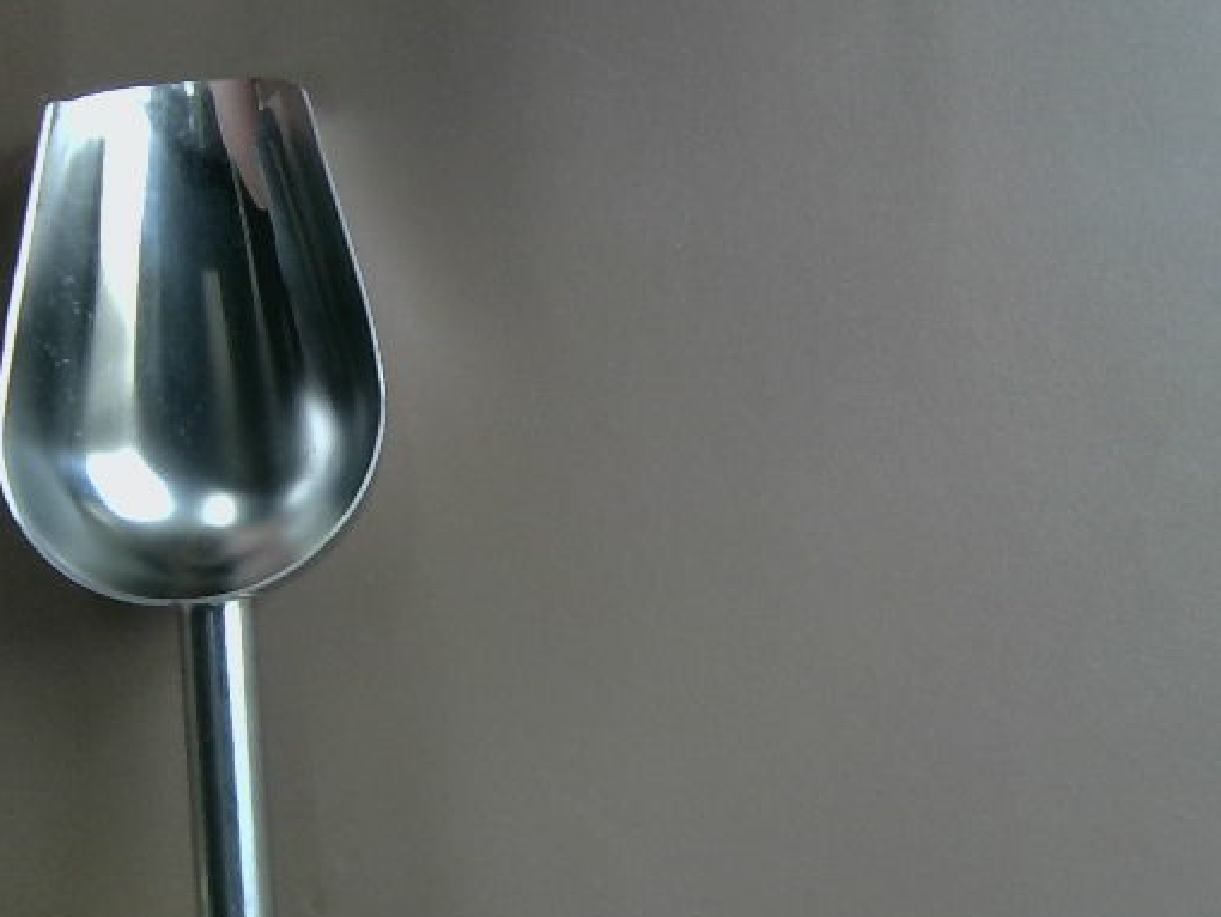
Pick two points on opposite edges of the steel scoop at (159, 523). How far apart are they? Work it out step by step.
Physical span: about 7.7 cm
Edges: (8, 505), (324, 544)
Apparent span = sqrt((324 - 8)^2 + (544 - 505)^2) = 318 px
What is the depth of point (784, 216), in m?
0.325
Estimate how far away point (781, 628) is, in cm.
33.0
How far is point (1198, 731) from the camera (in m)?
0.338
